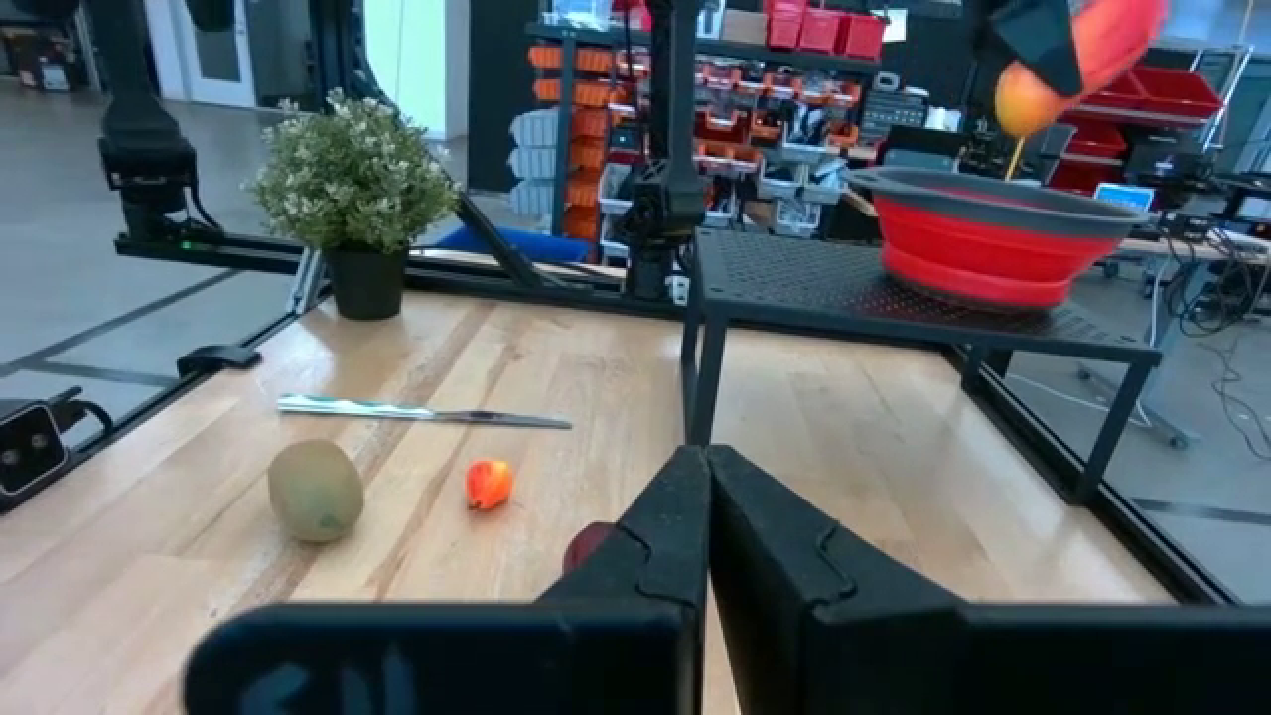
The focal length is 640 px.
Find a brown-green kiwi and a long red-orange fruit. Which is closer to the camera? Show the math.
Brown-green kiwi: pixel (314, 483), depth ~ 36.1 cm
Long red-orange fruit: pixel (1109, 58), depth ~ 42.7 cm
Depths: 36.1 < 42.7
Closer to the camera: brown-green kiwi
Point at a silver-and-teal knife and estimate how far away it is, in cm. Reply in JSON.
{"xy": [292, 404], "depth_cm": 50.0}
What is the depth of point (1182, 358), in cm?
337.5
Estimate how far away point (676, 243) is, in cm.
75.3
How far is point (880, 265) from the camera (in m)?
0.569
